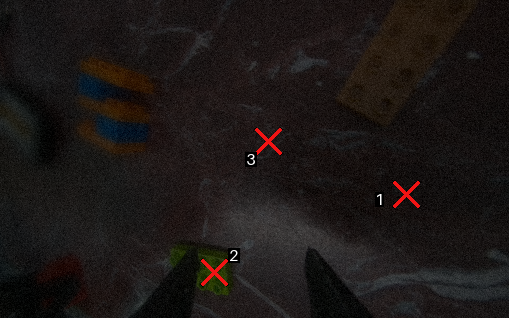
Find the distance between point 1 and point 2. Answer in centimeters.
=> 15.5 centimeters
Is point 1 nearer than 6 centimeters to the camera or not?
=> nope
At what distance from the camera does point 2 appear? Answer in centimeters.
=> 15.7 centimeters
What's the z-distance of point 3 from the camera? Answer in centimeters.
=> 14.0 centimeters
